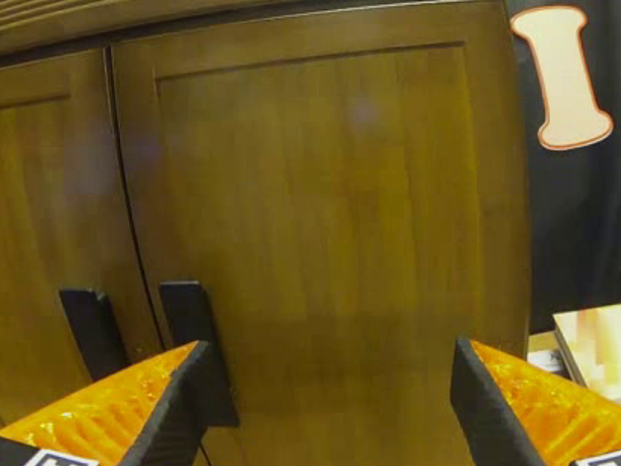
**Question:** How far from the camera would you say the spot at 415,319 is? Round it.
**Answer:** 0.33 m or so.

**Question:** What distance is the spot at 456,254 from the camera at? Round it.
**Answer:** Roughly 0.31 m from the viewpoint.

**Question:** Between the spot at 606,422 and the spot at 526,35, what's closest to the camera?
**Answer:** the spot at 606,422

